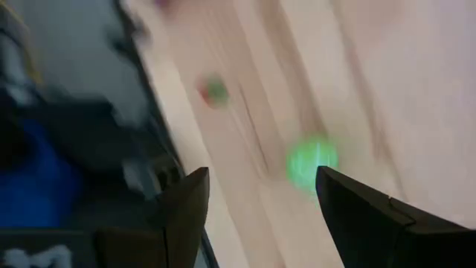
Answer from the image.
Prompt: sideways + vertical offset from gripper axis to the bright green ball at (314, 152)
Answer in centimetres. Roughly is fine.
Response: 6 centimetres to the right, 3 centimetres down.

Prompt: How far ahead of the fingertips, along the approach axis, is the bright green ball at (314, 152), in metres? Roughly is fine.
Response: 0.10 metres.

